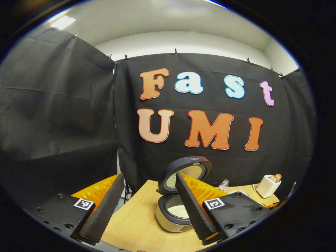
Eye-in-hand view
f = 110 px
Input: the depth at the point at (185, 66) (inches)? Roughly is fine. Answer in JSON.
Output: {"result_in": 34}
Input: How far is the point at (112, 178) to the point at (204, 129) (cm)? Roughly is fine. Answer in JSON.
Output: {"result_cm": 79}
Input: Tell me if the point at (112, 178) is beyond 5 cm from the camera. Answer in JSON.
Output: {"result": true}
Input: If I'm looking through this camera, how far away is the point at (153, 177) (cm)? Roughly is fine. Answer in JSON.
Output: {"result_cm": 98}
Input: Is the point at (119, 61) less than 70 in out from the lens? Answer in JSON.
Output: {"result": true}
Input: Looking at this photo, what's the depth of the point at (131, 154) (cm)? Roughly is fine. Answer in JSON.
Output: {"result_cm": 100}
